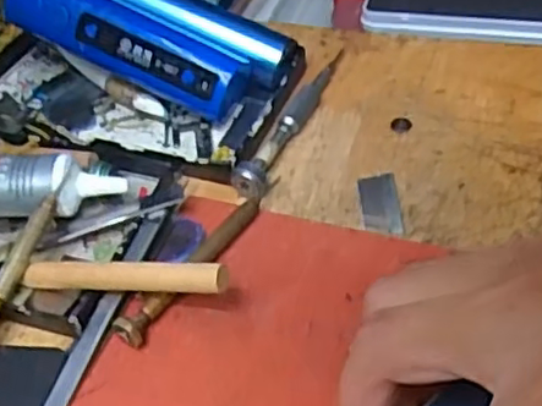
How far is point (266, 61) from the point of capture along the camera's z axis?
41.9 centimetres

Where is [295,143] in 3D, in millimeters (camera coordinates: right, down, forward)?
(13, -31, 403)

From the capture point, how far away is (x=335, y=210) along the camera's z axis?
0.371 metres

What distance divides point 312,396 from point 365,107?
0.582 feet

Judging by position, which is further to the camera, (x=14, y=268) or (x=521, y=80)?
(x=521, y=80)

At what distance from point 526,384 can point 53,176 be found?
231mm

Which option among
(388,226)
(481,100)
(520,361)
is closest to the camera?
(520,361)

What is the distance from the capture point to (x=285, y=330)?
322 mm

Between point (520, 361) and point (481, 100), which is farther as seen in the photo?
point (481, 100)

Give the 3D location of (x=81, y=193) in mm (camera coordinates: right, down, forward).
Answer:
(-88, -4, 362)

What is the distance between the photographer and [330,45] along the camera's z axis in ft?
1.506

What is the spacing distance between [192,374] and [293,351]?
42 mm

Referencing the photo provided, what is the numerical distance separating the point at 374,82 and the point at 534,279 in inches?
8.77

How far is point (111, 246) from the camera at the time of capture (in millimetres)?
363

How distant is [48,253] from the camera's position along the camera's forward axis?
361 mm

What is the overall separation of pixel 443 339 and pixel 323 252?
0.118 metres

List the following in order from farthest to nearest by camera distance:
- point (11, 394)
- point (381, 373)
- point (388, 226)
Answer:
1. point (388, 226)
2. point (11, 394)
3. point (381, 373)

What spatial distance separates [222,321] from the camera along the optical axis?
1.079 feet

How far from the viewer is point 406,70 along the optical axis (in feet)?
1.430

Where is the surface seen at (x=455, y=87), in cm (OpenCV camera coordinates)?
(10.1, -6.3, 42.0)

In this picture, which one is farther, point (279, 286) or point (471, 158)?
point (471, 158)

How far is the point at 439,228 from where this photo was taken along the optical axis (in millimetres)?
357

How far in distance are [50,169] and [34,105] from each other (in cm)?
9.9
